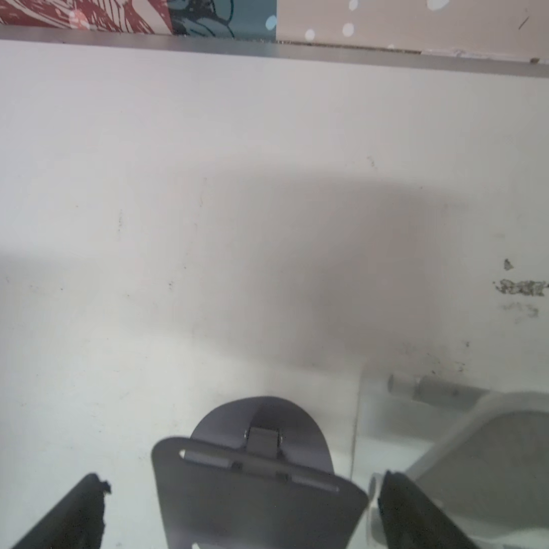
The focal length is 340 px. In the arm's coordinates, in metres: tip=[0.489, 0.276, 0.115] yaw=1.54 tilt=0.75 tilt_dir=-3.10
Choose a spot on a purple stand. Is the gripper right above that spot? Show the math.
Purple stand: pixel (255, 518)
Spot straight below the gripper: (246, 491)
Gap right in the image: about 0.002 m
Gap up in the image: about -0.009 m
Image right, in the arm's axes = (cos(yaw), sin(yaw)) = (cos(1.54), sin(1.54)) = (0.031, 1.000)
Image up, in the arm's axes = (-sin(yaw), cos(yaw)) = (-1.000, 0.031)
Move = gap right * image right + gap up * image up = 0.002 * (0.031, 1.000) + (-0.009) * (-1.000, 0.031) = (0.009, 0.002) m
Target = tip + move = (0.489, 0.276) + (0.009, 0.002) = (0.498, 0.278) m
Length of the move = sqrt(0.009^2 + 0.002^2) = 0.009 m
Lined up (within 0.02 m)? 0.009 < 0.02, so yes
